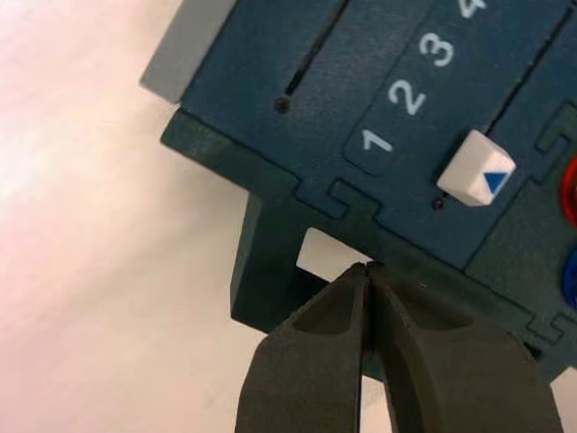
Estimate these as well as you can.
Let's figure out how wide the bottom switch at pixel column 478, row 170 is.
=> 16 millimetres
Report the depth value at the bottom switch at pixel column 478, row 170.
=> 121 millimetres
